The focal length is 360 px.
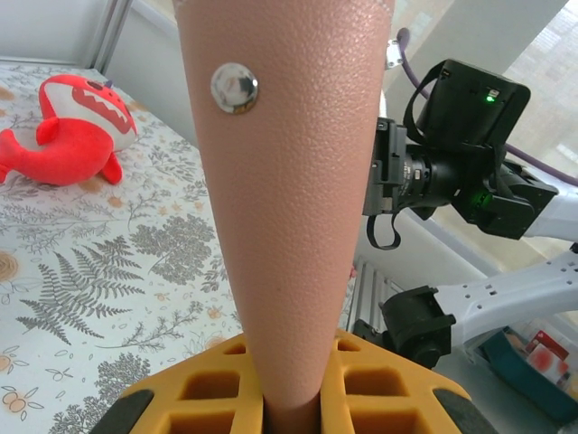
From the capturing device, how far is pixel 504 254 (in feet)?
2.49

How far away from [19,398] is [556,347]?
2.995 ft

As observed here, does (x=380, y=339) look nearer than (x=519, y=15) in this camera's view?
Yes

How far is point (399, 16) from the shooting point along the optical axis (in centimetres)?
67.9

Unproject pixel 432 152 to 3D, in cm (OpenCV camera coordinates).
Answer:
(12.5, -5.5, 30.0)

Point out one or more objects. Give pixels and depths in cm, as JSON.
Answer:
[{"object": "card holder", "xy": [289, 181], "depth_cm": 5.1}]

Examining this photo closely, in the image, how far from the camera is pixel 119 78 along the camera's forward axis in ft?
2.66

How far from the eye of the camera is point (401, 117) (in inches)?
27.18

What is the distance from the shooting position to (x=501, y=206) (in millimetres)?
299

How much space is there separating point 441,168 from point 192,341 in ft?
1.00

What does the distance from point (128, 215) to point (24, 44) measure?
45.0cm

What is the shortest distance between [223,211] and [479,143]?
293mm

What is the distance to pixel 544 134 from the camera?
2.288 feet

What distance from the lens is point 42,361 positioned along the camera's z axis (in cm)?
29.1

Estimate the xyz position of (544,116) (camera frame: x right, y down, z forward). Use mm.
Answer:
(507, -198, 688)

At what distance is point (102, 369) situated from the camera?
312 mm

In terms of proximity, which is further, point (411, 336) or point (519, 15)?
point (519, 15)

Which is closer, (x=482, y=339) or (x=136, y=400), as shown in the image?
(x=136, y=400)
